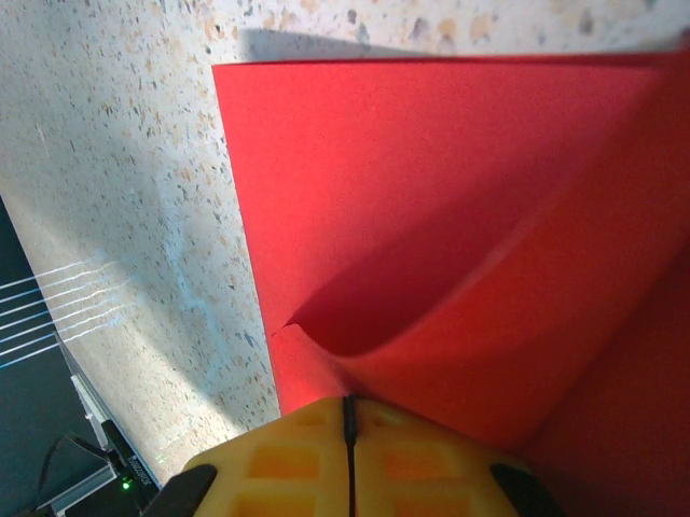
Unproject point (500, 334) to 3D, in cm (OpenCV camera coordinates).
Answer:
(2.2, 1.0, 6.1)

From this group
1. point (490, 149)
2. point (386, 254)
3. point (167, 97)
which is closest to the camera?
point (490, 149)

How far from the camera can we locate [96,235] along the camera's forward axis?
214mm

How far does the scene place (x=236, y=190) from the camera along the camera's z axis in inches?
3.80

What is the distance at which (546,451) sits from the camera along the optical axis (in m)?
0.064

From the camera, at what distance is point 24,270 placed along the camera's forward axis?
1.819 feet

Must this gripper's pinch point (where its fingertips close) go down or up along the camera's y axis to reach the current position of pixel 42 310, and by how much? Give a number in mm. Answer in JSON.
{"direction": "down", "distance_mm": 33}

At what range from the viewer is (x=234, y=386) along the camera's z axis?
0.145 metres

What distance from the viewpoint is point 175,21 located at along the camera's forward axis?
0.300 ft

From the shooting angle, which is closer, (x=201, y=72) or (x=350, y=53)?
(x=350, y=53)

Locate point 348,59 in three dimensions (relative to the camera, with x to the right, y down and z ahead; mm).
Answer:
(0, -30, 62)

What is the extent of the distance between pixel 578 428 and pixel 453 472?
0.019 metres

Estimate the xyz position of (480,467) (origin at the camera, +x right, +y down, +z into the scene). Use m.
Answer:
(0.020, 0.030, 0.061)

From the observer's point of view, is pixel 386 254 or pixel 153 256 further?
pixel 153 256

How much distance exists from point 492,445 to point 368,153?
1.98 inches

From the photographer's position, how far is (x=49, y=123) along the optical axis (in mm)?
203

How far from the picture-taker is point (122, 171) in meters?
0.151

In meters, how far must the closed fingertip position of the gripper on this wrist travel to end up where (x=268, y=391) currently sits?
0.041

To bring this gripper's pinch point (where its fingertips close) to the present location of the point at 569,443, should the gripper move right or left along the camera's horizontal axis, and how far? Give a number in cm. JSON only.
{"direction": "right", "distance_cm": 3.1}

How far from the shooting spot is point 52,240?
32.7 centimetres

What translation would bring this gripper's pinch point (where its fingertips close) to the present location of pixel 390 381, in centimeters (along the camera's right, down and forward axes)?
(0.7, -1.2, -1.1)

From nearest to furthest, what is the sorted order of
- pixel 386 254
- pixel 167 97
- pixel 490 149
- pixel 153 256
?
pixel 490 149, pixel 386 254, pixel 167 97, pixel 153 256

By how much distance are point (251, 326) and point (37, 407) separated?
698mm

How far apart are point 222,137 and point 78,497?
1.488 ft
